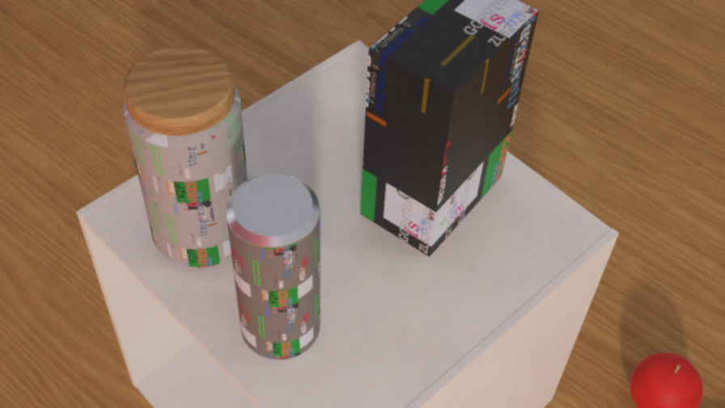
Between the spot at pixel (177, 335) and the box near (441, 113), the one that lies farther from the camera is the spot at pixel (177, 335).
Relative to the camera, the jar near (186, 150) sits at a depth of 0.57 meters.
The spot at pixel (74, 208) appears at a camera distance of 1.03 meters.
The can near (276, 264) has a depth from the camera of 0.54 meters.
